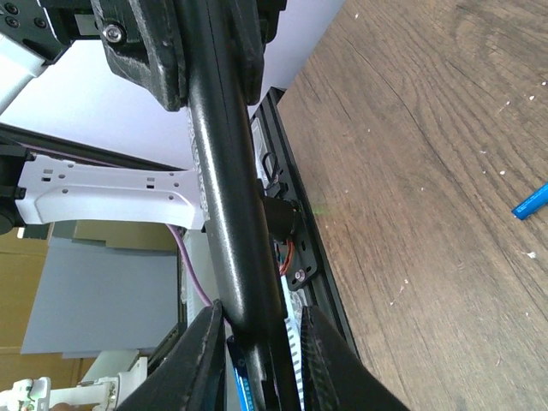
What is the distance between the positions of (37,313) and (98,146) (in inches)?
109.69

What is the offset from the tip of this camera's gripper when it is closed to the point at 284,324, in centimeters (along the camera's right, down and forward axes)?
(0.1, -0.6, -1.7)

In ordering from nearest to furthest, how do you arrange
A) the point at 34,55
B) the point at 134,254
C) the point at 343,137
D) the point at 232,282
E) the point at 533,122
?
the point at 232,282
the point at 34,55
the point at 533,122
the point at 343,137
the point at 134,254

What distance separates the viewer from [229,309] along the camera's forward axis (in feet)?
0.26

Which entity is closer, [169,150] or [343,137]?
[343,137]

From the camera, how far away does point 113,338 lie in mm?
2902

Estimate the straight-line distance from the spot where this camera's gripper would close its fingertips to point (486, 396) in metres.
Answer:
0.25

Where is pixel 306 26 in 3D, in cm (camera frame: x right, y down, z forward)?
(6.1, -32.3, 60.1)

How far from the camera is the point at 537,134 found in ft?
0.84

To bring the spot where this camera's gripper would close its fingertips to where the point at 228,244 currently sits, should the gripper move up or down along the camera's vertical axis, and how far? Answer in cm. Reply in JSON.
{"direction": "up", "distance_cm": 2.6}

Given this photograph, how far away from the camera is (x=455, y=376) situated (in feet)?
0.89

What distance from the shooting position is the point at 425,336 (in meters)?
0.30

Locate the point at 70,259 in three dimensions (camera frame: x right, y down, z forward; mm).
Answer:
(-1893, 503, 3109)

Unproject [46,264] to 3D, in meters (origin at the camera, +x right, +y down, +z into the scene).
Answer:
(-2.044, 0.532, 2.996)

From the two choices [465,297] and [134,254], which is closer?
[465,297]

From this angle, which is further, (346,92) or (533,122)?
(346,92)

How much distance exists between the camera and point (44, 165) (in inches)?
14.15

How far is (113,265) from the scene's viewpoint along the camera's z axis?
323.9 cm

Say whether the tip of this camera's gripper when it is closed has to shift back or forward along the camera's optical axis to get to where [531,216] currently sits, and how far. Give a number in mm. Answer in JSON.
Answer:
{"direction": "forward", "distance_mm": 152}

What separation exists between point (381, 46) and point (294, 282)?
0.33 m

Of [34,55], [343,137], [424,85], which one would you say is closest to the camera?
[34,55]

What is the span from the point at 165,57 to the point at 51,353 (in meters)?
3.59

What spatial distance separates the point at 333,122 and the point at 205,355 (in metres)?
0.45

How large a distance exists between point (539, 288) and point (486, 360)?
0.223 ft

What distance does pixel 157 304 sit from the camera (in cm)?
320.1

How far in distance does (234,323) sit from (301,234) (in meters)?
0.40

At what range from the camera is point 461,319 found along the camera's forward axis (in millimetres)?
276
